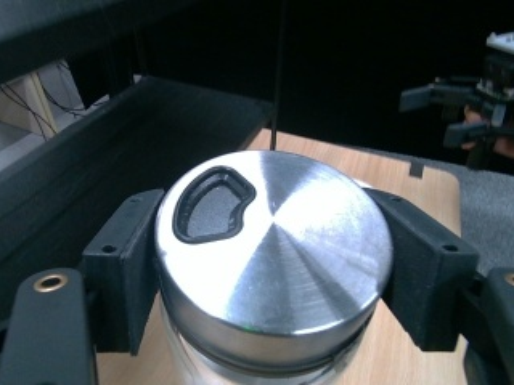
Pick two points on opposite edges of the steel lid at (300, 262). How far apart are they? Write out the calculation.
Actual size ≈ 5.6 cm
Edges: (159, 262), (391, 262)
Size in pixels = 391 - 159 = 232 px
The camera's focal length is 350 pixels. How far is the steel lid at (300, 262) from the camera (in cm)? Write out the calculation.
Distance = focal length · actual size / size in pixels = 350 · 5.6 / 232 = 8.4 cm
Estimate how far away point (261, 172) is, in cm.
11.0
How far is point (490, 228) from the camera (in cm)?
144.0
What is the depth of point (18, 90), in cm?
161.5
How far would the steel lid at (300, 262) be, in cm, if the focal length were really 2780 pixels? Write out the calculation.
Distance = focal length · actual size / size in pixels = 2780 · 5.6 / 232 = 67.1 cm
